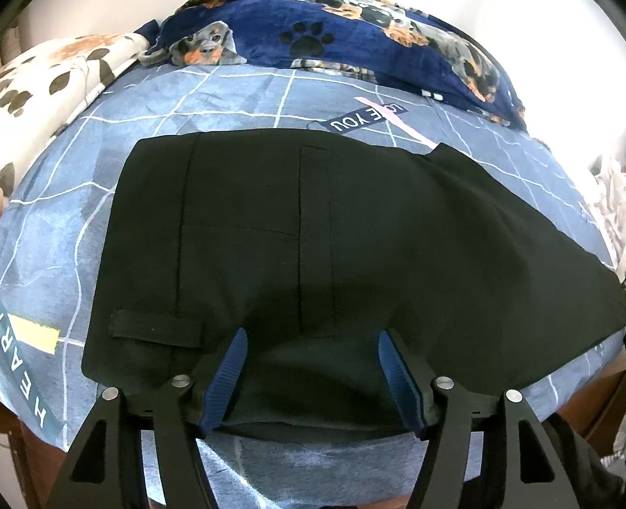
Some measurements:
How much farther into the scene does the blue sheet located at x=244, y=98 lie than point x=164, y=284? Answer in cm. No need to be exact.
15 centimeters behind.
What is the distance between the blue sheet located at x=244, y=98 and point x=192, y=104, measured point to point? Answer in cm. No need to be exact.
The distance is about 6 centimeters.
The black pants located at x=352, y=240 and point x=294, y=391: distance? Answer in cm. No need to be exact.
Somewhere around 8 centimeters.
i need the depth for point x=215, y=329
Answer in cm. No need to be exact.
I'd estimate 11 centimeters.
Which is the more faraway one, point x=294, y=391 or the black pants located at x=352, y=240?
the black pants located at x=352, y=240
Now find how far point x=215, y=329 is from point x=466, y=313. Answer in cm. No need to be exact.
About 15 centimeters apart.
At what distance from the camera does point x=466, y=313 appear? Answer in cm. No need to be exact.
It's about 14 centimeters away.
